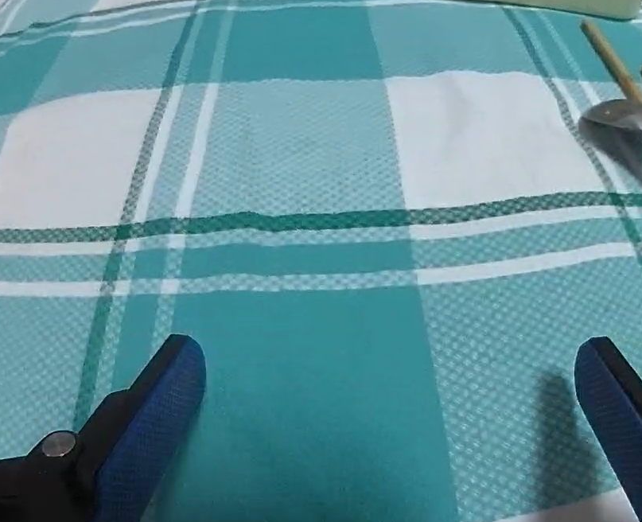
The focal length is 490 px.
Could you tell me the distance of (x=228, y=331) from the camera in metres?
0.135

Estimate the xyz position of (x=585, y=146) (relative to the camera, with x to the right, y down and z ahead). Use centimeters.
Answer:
(10.3, -4.4, 16.9)

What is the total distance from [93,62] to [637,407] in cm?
26.1

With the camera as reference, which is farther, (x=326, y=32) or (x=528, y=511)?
(x=326, y=32)

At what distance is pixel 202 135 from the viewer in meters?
0.181

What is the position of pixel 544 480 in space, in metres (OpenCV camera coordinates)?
(0.053, 0.056, 0.104)

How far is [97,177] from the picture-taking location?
17.2 centimetres

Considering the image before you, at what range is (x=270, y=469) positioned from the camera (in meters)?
0.112

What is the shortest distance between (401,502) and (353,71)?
16.9cm

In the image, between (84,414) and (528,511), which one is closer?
(528,511)

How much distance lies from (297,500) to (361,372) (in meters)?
0.037

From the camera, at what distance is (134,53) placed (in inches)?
8.64

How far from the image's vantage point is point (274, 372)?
0.127 meters

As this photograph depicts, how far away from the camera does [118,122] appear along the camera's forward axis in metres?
0.189

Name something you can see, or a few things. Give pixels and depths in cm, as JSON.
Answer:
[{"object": "metal spoon", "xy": [625, 113], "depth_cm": 16.1}]

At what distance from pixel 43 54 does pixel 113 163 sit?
123 mm

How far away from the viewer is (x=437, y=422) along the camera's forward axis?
0.117 metres

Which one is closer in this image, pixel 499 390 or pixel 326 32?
pixel 499 390
